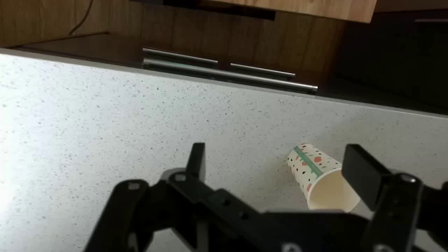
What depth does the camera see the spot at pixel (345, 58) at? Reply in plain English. The spot at pixel (345, 58) has a depth from the camera of 112.5 cm.
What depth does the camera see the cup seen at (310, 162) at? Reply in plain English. The cup seen at (310, 162) has a depth from the camera of 39.9 cm.
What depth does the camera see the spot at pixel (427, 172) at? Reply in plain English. The spot at pixel (427, 172) has a depth from the camera of 54.4 cm.
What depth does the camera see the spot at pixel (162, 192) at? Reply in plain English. The spot at pixel (162, 192) has a depth from the camera of 11.3 cm.
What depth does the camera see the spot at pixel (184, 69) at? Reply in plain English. The spot at pixel (184, 69) has a depth from the camera of 41.5 cm.
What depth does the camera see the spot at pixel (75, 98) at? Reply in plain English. The spot at pixel (75, 98) has a depth from the camera of 36.6 cm.
